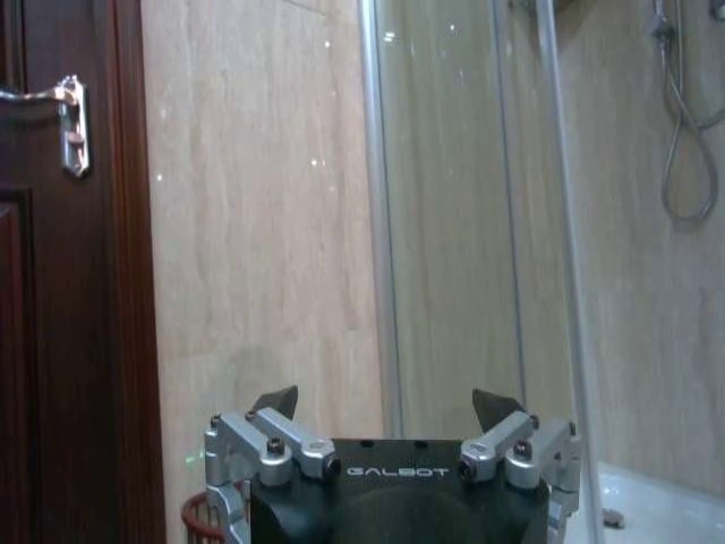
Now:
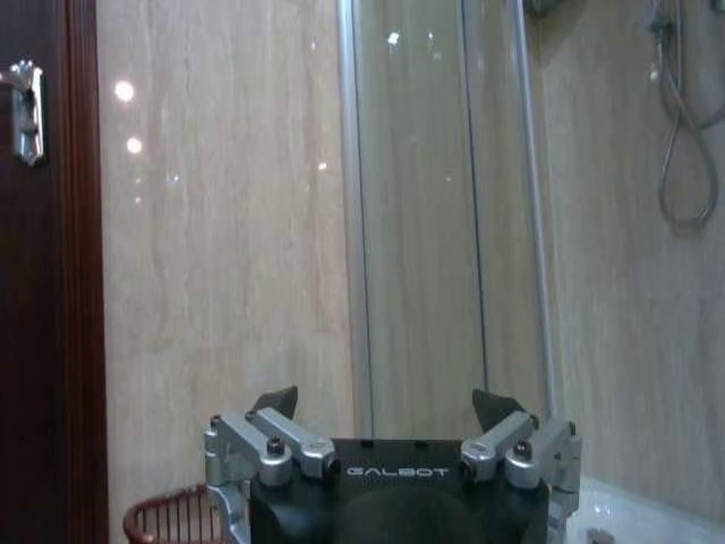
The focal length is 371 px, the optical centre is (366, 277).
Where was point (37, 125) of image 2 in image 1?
[83, 137]
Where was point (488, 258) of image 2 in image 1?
[522, 258]
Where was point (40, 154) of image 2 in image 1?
[85, 166]
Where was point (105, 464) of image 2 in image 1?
[160, 460]
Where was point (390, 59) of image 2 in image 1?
[412, 70]
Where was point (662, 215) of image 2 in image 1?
[665, 212]
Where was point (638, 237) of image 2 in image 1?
[642, 232]
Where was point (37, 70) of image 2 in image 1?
[81, 85]
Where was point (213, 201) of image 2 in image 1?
[251, 206]
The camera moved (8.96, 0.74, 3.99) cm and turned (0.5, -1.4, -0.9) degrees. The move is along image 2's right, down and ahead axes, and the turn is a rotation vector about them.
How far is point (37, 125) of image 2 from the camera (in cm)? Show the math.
Match in image 1: (83, 137)
Lens distortion: small, but non-square pixels can throw off triangulation
Depth ≈ 69.8 cm
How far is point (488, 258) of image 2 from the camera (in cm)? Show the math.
Match in image 1: (522, 258)
Lens distortion: small
With the camera's turn undone = (522, 258) rotated by (-0.5, 1.4, 0.9) degrees = (533, 264)
Shift in x = 533 - 488 = 45 px
Pixels from centre = 533 - 366 = 167 px
Depth = (focal length * move right - pixels from centre * move ahead) / shift = (371 * 8.96 - 167 * 3.99) / 45 = (3324.16 - 666.33) / 45 = 2657.83 / 45 = 59.1 cm
